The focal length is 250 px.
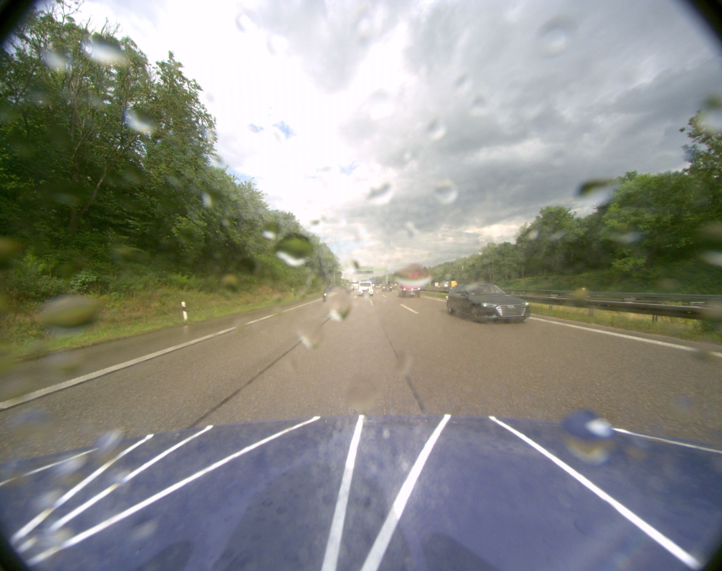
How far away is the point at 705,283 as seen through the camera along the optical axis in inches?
956

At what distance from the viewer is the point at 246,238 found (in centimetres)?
2895

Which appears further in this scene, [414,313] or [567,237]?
[567,237]

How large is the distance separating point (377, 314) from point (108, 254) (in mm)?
15817

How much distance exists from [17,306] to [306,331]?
10.5m

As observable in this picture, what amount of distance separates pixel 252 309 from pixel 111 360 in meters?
13.3

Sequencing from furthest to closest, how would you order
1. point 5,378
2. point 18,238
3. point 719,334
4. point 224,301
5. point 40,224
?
point 224,301 → point 40,224 → point 18,238 → point 719,334 → point 5,378

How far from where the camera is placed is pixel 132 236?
62.6 ft

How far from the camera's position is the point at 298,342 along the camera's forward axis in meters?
7.63

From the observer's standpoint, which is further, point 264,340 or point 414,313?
point 414,313

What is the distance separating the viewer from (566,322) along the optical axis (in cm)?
929

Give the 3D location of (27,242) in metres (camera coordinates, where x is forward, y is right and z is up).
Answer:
(11.91, -15.74, 2.14)

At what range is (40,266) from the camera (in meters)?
10.8

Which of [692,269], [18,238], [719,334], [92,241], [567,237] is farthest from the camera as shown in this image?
[567,237]

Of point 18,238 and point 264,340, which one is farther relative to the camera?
point 18,238

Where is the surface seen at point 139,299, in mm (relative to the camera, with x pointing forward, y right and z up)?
(13158, -11569, -593)

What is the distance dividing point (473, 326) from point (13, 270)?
1736 centimetres

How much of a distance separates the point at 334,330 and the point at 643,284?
130ft

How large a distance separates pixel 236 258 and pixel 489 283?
67.7 meters

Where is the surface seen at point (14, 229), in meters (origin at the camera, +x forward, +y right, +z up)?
(11.86, -16.28, 2.73)

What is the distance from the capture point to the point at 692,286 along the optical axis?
25130mm

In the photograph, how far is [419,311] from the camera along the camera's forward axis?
14.4 m

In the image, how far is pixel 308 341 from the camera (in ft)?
25.1
